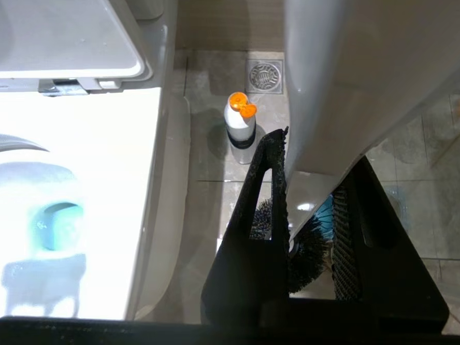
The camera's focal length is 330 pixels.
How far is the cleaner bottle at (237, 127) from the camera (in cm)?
64.9
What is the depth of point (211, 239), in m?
0.80
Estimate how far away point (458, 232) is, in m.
0.79
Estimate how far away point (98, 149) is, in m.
0.43
